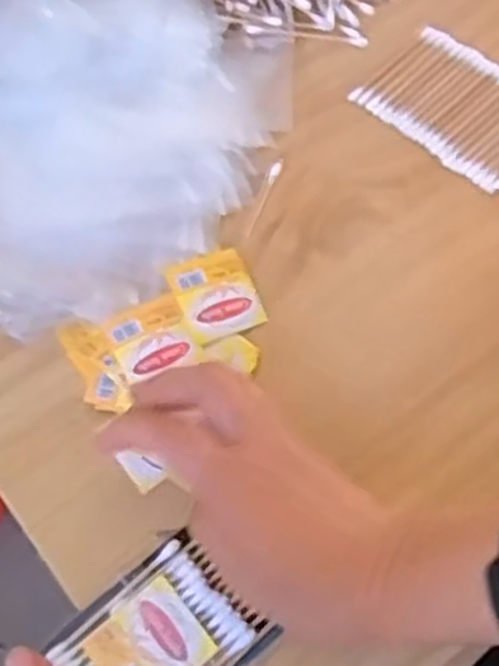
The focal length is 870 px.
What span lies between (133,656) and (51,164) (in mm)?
233

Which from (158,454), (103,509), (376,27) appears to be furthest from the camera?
(376,27)

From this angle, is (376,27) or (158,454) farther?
(376,27)

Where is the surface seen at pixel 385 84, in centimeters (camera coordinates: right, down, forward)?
(7.8, -14.3, 49.4)

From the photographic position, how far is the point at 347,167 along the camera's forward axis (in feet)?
1.551

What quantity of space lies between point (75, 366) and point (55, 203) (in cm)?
8.1

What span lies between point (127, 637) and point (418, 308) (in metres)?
0.205

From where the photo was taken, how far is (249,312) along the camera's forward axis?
43.4 centimetres

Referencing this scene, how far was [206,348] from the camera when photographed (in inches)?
16.63

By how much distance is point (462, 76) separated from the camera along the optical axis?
49.3 centimetres

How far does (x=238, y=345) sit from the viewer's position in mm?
424

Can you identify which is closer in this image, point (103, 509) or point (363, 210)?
point (103, 509)

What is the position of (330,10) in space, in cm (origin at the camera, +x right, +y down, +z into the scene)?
(4.7, -18.8, 50.0)

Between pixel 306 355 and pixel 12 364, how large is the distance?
14.6 centimetres

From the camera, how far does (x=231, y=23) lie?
0.506 m

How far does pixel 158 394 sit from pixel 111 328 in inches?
2.79

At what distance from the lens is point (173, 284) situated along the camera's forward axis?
0.434 m

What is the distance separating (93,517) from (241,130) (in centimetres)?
20.9

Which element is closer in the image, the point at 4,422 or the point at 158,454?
the point at 158,454

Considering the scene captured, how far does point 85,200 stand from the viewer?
0.429 m

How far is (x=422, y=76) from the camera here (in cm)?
49.6

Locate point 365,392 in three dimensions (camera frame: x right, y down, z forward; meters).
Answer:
(0.055, 0.028, 0.419)

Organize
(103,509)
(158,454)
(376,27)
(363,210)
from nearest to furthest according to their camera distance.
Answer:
(158,454) → (103,509) → (363,210) → (376,27)
